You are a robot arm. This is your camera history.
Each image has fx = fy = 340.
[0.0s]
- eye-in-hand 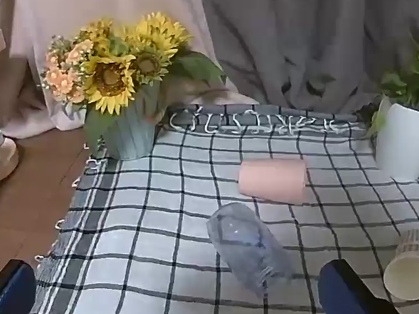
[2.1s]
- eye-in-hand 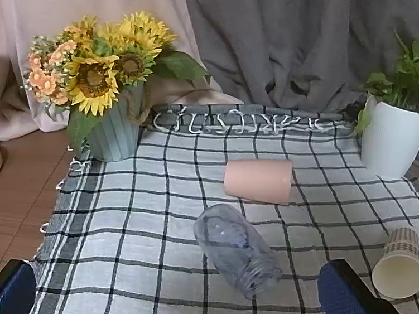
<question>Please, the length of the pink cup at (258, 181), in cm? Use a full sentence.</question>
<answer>Tip to tip, the pink cup at (258, 181) measures about 10.9cm.</answer>
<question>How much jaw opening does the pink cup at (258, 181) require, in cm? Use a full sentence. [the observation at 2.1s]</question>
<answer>The breadth of the pink cup at (258, 181) is about 6.7cm.</answer>
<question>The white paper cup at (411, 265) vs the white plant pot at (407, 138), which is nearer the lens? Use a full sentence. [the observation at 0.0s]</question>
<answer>In the depth comparison of the white paper cup at (411, 265) and the white plant pot at (407, 138), the closer one is the white paper cup.</answer>
